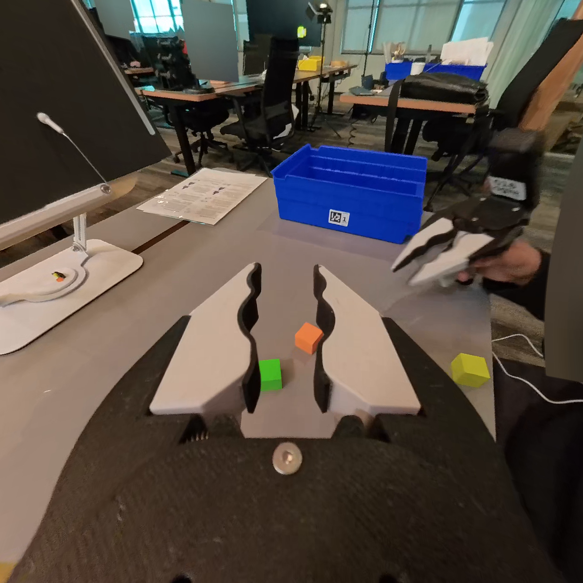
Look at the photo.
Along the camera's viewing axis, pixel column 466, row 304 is 14.7 inches out.
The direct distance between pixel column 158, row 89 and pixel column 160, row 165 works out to 33.9 inches.
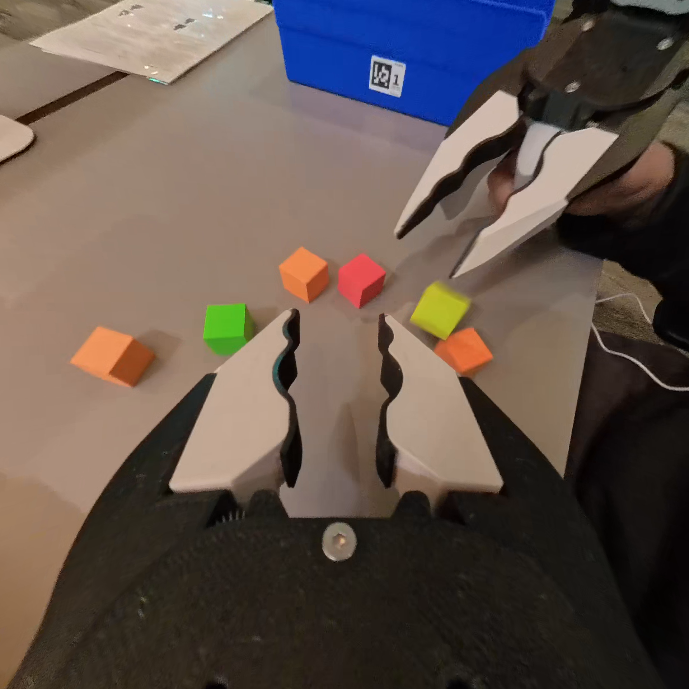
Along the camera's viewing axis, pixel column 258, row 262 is 9.6 inches out.
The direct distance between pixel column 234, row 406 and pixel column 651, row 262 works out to 13.2 inches.
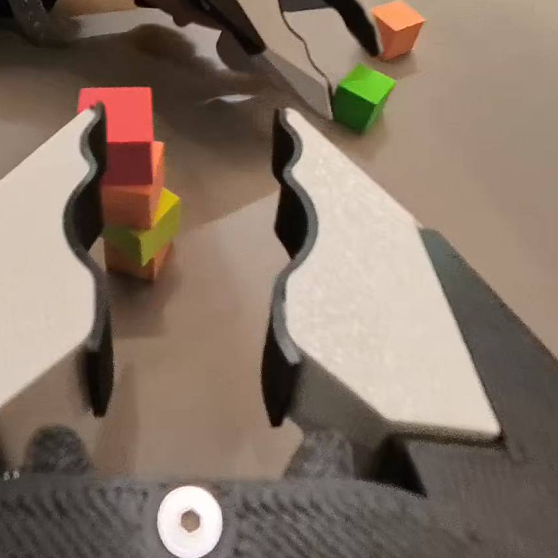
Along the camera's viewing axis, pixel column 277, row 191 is 11.2 inches out.
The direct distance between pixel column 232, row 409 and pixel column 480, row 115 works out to 9.2 inches.
